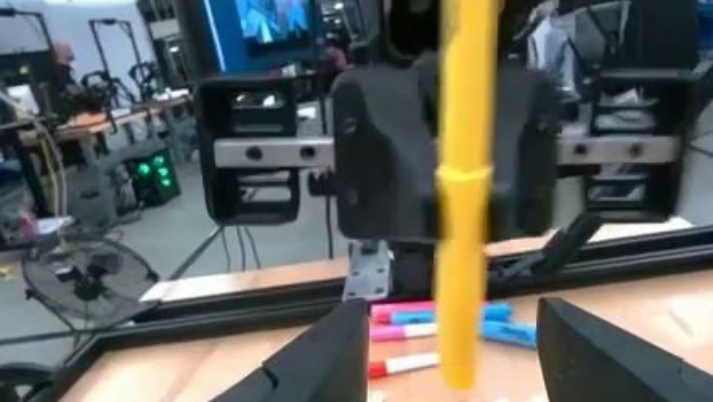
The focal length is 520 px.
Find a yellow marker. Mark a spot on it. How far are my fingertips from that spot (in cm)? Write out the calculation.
Where the fingertips would meet: pixel (447, 316), depth ≈ 11.0 cm
Yellow marker: pixel (468, 285), depth ≈ 13.1 cm
Ahead = object depth - fingertip depth = 13.1 - 11.0 = 2.1 cm
Right of the fingertips ≈ 0.7 cm
Down from the fingertips ≈ -0.4 cm
Distance = sqrt(ahead^2 + right^2 + down^2) = sqrt(2.1^2 + 0.7^2 + (-0.4)^2) = 2.2 cm
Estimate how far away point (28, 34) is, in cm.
438.8
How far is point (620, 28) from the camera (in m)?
3.151
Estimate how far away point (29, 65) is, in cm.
420.9
